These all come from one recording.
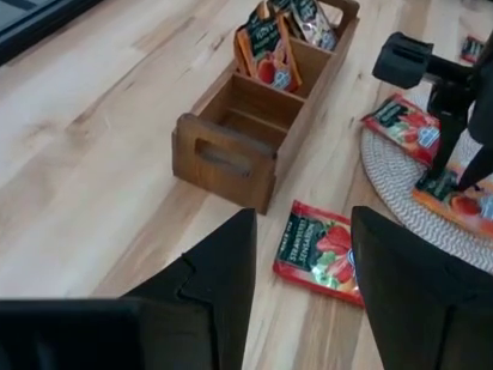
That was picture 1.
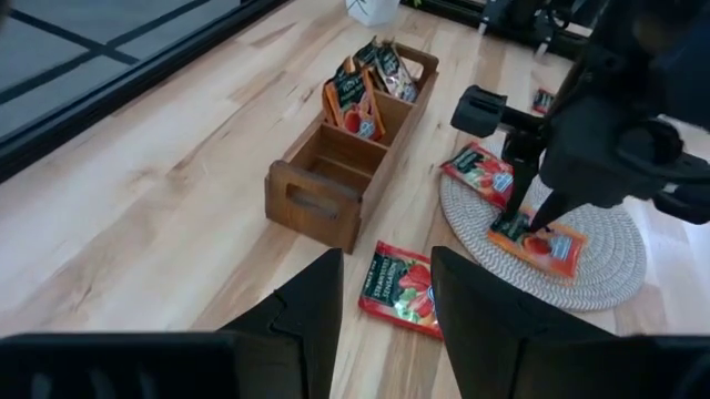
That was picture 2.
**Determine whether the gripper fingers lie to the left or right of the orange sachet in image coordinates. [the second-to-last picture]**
Left.

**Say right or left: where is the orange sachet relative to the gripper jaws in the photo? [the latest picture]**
Right.

